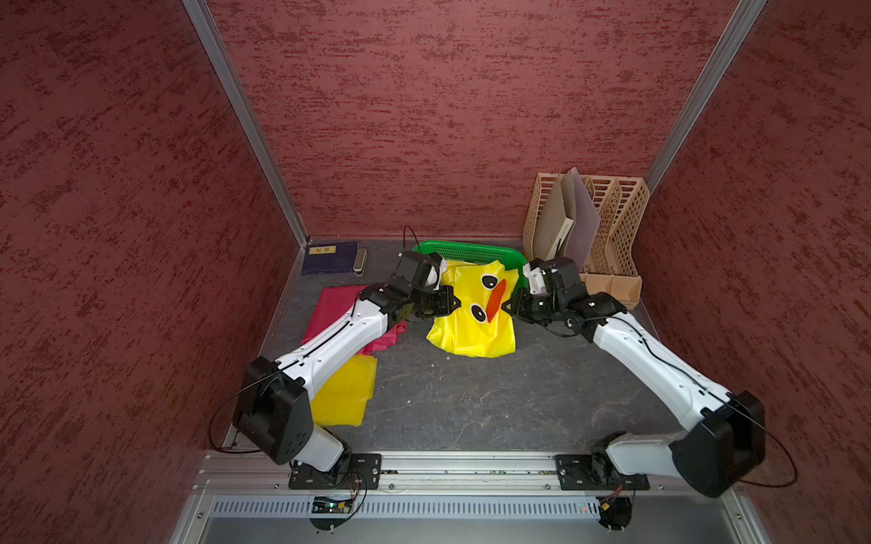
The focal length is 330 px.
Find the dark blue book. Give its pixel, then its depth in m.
(337, 258), 1.151 m
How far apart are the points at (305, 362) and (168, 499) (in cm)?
54.2
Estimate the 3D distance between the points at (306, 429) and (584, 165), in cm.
101.0
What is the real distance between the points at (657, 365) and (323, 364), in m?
0.48
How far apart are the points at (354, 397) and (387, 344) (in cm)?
16.0
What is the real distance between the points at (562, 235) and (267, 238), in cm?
88.9
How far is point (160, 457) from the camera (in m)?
0.65
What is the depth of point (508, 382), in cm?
89.4
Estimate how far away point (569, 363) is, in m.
0.93
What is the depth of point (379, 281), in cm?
110.7
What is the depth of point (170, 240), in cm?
66.5
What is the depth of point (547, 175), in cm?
105.1
